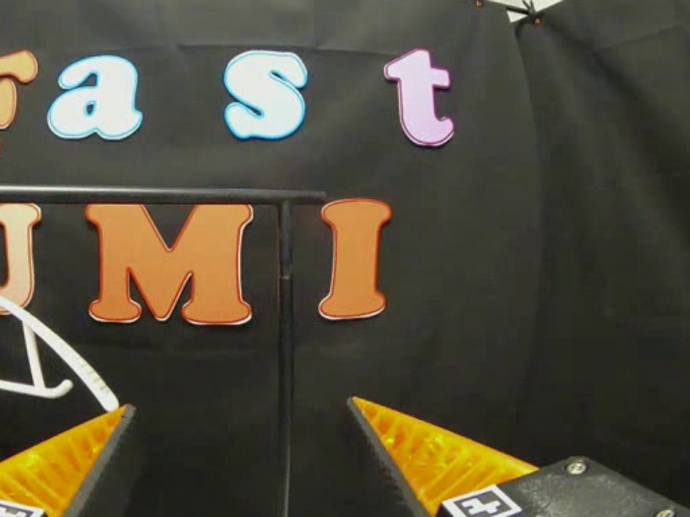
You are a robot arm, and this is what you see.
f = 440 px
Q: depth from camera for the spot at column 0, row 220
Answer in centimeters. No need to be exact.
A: approximately 79 centimeters
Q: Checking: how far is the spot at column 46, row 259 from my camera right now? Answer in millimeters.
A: approximately 837 millimeters
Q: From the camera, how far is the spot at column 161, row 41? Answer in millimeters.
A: approximately 873 millimeters
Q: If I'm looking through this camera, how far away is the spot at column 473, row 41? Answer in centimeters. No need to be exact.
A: approximately 108 centimeters
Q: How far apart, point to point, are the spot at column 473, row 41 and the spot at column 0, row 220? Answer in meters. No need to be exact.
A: approximately 1.42 meters
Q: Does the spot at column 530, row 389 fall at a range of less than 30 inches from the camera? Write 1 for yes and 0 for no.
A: 0
